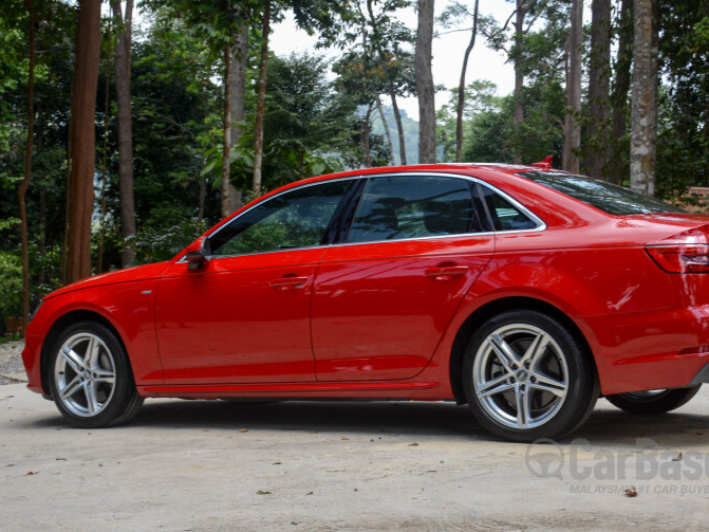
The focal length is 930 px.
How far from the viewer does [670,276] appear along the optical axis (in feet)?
15.3

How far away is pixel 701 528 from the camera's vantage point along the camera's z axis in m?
3.34

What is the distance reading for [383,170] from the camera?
5944 millimetres

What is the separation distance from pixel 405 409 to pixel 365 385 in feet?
5.07

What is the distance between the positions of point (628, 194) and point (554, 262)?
105 centimetres

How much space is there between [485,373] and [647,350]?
2.95ft

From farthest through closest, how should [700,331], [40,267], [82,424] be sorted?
[40,267] > [82,424] > [700,331]

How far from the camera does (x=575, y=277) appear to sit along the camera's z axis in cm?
488

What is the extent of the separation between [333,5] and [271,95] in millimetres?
15181

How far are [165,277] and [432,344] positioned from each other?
2083mm

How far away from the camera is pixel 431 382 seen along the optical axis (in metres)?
5.33

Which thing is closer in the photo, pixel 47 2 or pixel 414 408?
pixel 414 408

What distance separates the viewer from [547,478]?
13.7 ft

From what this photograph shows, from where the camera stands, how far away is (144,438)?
5966mm

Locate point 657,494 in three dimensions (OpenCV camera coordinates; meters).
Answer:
(1.26, 0.95, 3.87)

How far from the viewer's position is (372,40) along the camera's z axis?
42308mm

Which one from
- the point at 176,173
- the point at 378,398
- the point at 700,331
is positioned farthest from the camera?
the point at 176,173

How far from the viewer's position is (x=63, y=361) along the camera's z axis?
6.72 m

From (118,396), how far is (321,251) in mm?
1855

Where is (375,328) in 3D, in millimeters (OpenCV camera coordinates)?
(124, 365, 5464)

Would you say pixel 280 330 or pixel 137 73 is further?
pixel 137 73

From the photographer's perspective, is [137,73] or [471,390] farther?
[137,73]

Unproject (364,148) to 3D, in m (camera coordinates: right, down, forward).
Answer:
(0.50, -6.13, 48.72)
